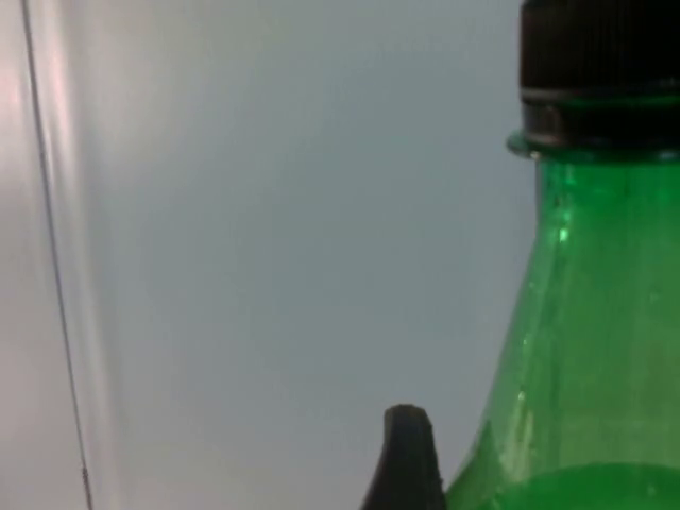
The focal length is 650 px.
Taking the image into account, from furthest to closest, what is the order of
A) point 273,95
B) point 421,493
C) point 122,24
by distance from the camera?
1. point 122,24
2. point 273,95
3. point 421,493

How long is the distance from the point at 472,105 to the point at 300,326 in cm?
15.7

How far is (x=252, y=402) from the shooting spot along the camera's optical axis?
402 millimetres

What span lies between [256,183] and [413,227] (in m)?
0.104

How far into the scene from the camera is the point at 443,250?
31.5 cm

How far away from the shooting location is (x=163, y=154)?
0.413 m

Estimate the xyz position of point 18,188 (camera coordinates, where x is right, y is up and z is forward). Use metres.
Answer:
(-0.246, 0.065, 0.503)

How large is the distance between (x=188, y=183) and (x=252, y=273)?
0.072 meters

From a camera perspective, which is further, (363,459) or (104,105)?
(104,105)

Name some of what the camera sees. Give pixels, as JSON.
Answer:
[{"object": "held bottle", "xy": [595, 320]}]

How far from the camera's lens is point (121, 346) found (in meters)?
0.469

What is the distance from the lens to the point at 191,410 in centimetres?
43.6

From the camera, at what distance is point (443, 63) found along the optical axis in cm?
30.1

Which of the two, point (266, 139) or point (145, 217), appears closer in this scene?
point (266, 139)

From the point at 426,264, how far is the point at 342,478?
0.138m

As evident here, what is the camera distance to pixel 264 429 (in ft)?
1.312

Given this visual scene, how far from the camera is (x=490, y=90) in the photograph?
0.953 ft

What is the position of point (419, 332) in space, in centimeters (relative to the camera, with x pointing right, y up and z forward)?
(4.1, -3.0, 33.1)
